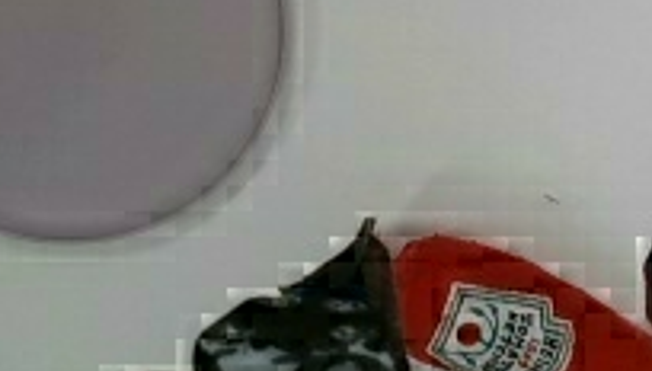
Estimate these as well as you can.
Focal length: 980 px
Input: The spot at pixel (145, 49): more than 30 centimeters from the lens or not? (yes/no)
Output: yes
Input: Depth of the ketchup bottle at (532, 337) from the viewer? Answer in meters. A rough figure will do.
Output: about 0.55 meters
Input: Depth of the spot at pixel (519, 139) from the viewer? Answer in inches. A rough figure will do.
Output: about 23 inches
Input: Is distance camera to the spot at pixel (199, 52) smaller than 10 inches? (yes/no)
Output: no
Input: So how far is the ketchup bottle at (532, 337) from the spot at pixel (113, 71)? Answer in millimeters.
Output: about 271 millimeters
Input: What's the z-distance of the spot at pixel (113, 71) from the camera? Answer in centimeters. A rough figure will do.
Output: about 54 centimeters
